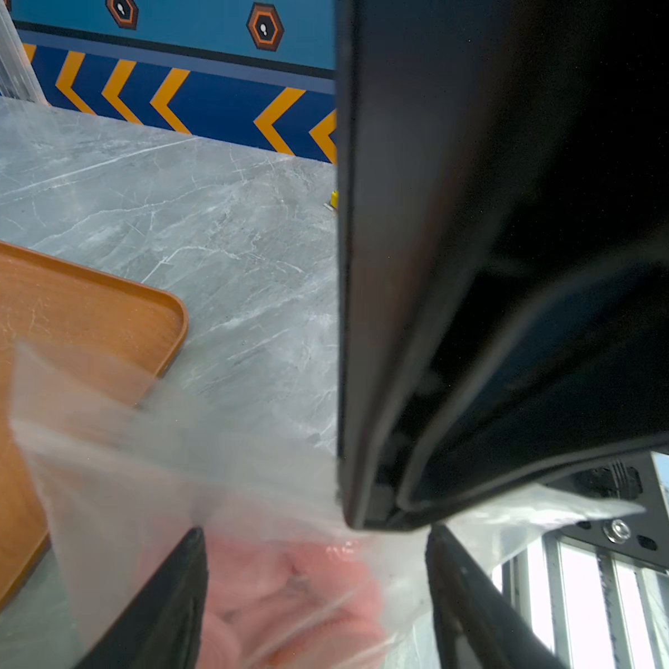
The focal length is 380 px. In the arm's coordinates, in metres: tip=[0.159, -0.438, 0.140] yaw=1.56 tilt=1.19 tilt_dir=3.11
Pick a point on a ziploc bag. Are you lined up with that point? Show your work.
Ziploc bag: pixel (277, 605)
Going straight down, the gripper lands at: (307, 609)
Error right in the picture ≈ -0.014 m
Error up in the picture ≈ 0.001 m
Picture right, in the arm's axes = (cos(yaw), sin(yaw)) = (cos(1.56), sin(1.56)) = (0.011, 1.000)
Picture up, in the arm's axes = (-sin(yaw), cos(yaw)) = (-1.000, 0.011)
Move = error right * picture right + error up * picture up = -0.014 * (0.011, 1.000) + 0.001 * (-1.000, 0.011) = (-0.001, -0.014) m
New position = tip + move = (0.159, -0.438) + (-0.001, -0.014) = (0.158, -0.452) m
Length of the move = sqrt((-0.001)^2 + (-0.014)^2) = 0.014 m
Lined up (within 0.02 m)? 0.014 < 0.02, so yes
